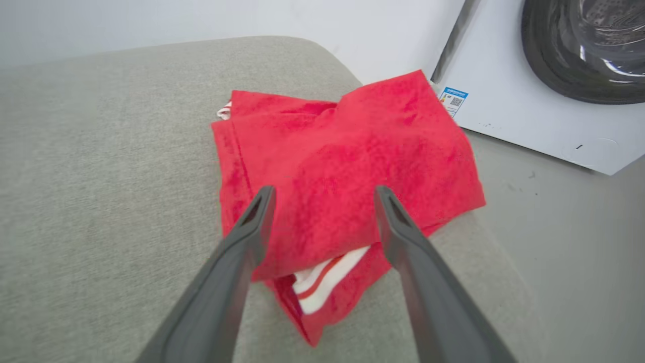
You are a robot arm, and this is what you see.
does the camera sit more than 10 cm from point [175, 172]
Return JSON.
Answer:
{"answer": true}
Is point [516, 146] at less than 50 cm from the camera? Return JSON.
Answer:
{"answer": false}
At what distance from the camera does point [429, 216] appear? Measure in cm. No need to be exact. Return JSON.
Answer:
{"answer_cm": 18}
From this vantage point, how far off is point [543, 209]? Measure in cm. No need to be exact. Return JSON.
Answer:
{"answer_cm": 58}
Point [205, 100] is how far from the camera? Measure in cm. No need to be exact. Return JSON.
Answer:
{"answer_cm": 24}
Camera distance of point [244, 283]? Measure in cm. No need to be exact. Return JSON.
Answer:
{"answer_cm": 7}
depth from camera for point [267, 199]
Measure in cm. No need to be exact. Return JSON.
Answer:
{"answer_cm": 10}
